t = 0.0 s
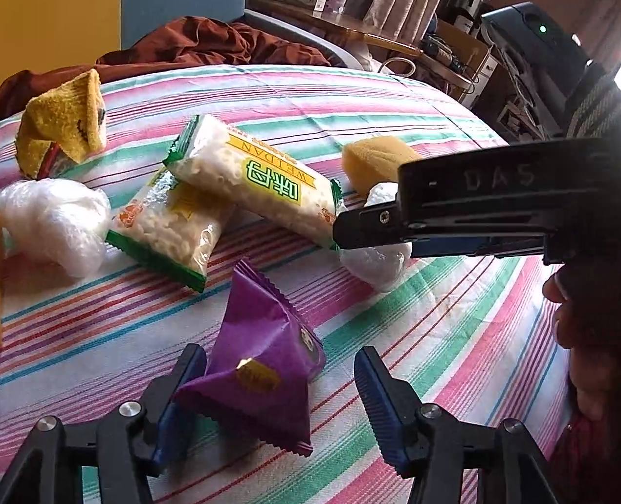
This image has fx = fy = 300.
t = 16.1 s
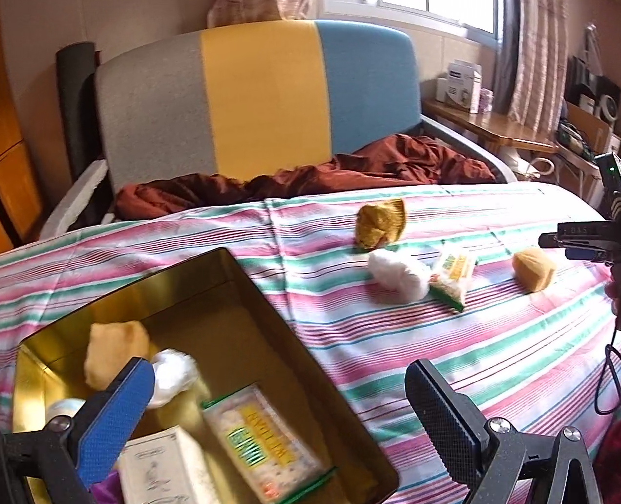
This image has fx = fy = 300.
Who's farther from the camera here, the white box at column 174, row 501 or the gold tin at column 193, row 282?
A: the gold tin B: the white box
A
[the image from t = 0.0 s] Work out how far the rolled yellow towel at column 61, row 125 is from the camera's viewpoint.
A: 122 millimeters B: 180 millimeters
A
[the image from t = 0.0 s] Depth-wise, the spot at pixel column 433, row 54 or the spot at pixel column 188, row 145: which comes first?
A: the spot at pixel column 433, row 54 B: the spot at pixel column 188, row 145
B
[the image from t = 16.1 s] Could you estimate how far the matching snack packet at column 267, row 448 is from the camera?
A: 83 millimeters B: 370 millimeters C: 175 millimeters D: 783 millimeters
C
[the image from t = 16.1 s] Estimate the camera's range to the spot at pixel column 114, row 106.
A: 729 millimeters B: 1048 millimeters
A
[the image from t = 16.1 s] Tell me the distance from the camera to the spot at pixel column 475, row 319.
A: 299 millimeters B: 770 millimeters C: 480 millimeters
A
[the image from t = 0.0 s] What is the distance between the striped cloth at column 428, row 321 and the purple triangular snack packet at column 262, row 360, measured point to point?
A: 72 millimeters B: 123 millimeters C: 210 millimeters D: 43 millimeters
B
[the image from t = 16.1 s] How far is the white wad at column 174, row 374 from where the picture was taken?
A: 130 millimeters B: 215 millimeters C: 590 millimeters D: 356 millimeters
B
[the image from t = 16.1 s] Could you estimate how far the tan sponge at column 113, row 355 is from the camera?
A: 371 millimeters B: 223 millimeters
B
